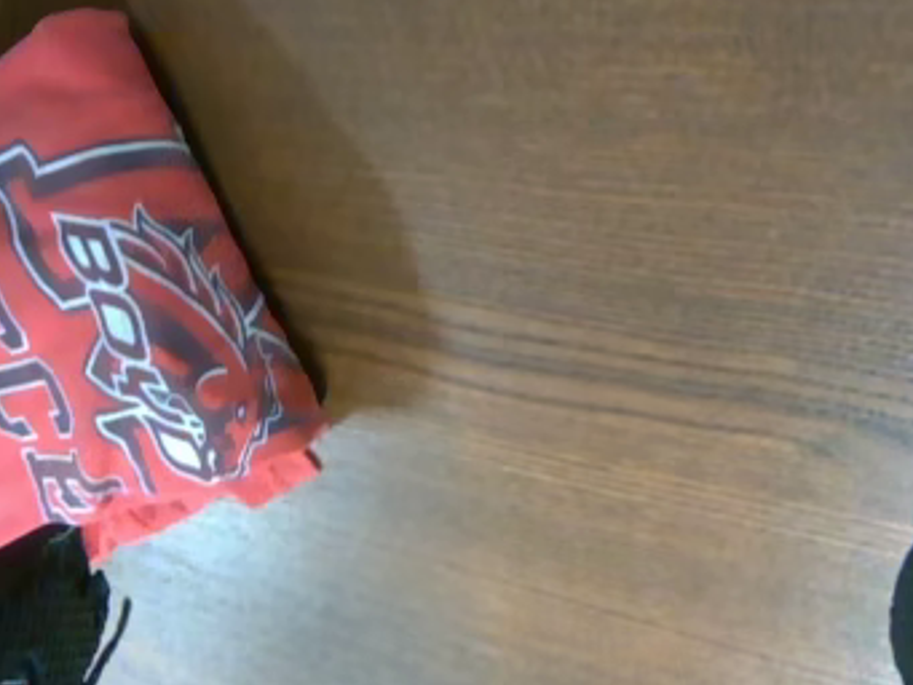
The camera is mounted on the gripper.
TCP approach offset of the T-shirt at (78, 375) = 17.2 centimeters.
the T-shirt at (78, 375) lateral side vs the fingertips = Left.
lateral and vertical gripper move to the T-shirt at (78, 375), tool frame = 14.0 centimeters to the left / 8.6 centimeters down.
